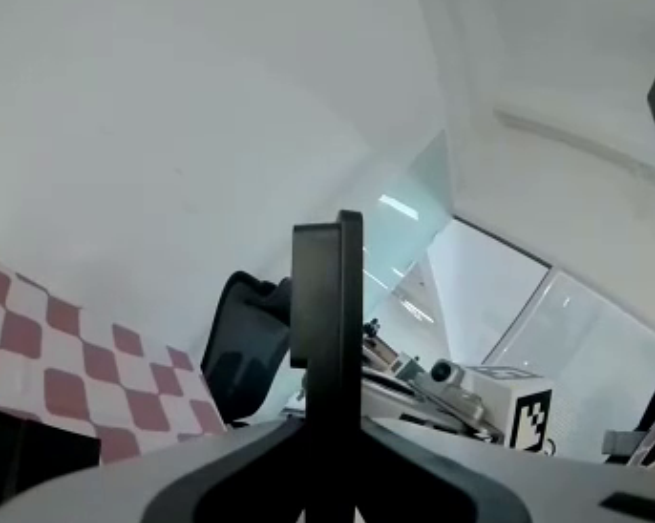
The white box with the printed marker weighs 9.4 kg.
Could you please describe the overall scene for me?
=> This is a tilted indoor view of a bright room with white walls and glass panels. A checked cloth and a black chair are on the left, while a white box with a square marker sits near some equipment on the right. Dark gripper parts stand out in the foreground.
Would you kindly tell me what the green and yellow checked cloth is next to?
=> The checked cloth is actually red and white; it's beside a black chair.
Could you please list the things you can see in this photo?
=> I can see a red and white checked cloth, a black chair, a white box with a black and white square marker, some equipment on a surface, glass panels, and black gripper parts in the foreground.
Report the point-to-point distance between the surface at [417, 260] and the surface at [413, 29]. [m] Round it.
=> 1.5
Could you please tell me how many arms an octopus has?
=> An octopus has eight arms.
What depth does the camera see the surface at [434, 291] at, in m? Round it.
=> 3.0
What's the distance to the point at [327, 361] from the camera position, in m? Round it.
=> 0.1
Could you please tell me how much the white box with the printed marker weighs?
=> It weighs 9.4 kg.
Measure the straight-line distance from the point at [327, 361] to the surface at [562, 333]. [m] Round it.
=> 2.0
